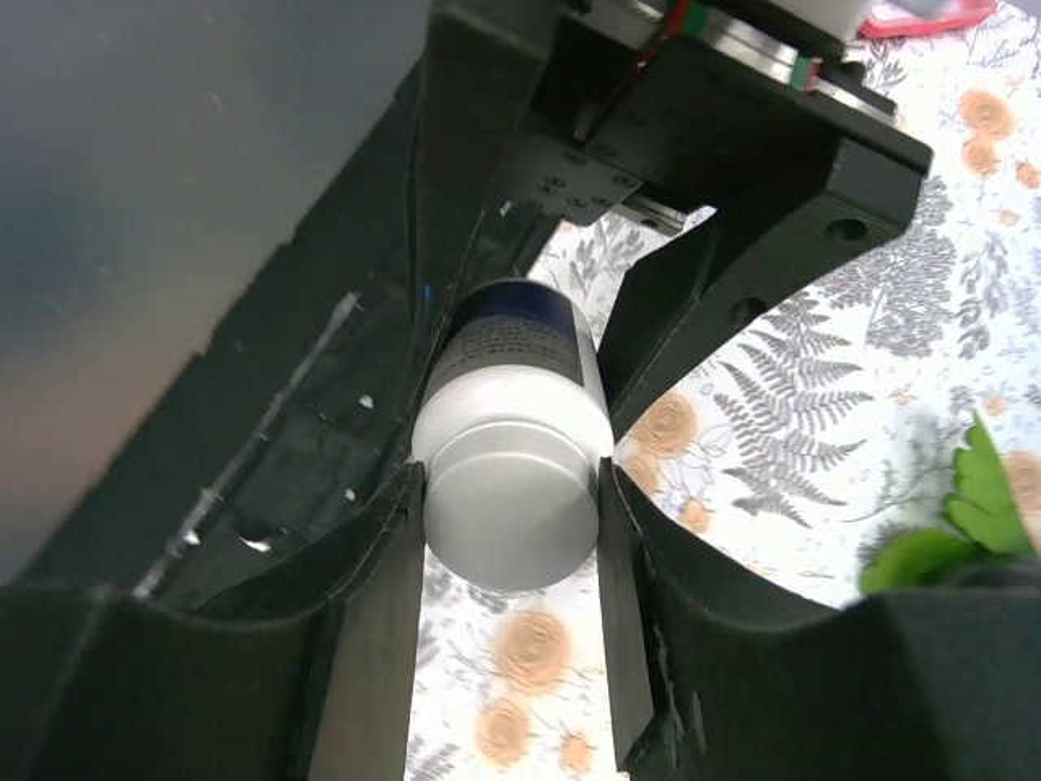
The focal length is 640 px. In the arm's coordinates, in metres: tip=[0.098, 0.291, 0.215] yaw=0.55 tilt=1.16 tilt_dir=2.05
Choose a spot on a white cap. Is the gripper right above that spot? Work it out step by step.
White cap: at (511, 519)
Spot straight below the gripper: (515, 479)
Gap right in the image ~ -0.002 m
Gap up in the image ~ -0.011 m
Image right, in the arm's axes = (cos(yaw), sin(yaw)) = (cos(0.55), sin(0.55)) = (0.853, 0.523)
Image up, in the arm's axes = (-sin(yaw), cos(yaw)) = (-0.523, 0.853)
Move = gap right * image right + gap up * image up = -0.002 * (0.853, 0.523) + (-0.011) * (-0.523, 0.853) = (0.004, -0.010) m
New position = tip + move = (0.098, 0.291) + (0.004, -0.010) = (0.102, 0.281) m
Length of the move = sqrt(0.004**2 + (-0.010)**2) = 0.011 m
Lined up (within 0.02 m)? 0.011 < 0.02, so yes
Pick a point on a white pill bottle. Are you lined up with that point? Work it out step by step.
White pill bottle: at (511, 438)
Spot straight below the gripper: (515, 479)
Gap right in the image ~ -0.004 m
Gap up in the image ~ 0.006 m
Image right, in the arm's axes = (cos(yaw), sin(yaw)) = (cos(0.55), sin(0.55)) = (0.853, 0.523)
Image up, in the arm's axes = (-sin(yaw), cos(yaw)) = (-0.523, 0.853)
Move = gap right * image right + gap up * image up = -0.004 * (0.853, 0.523) + 0.006 * (-0.523, 0.853) = (-0.007, 0.003) m
New position = tip + move = (0.098, 0.291) + (-0.007, 0.003) = (0.091, 0.294) m
Length of the move = sqrt((-0.007)**2 + 0.003**2) = 0.008 m
Lined up (within 0.02 m)? 0.008 < 0.02, so yes
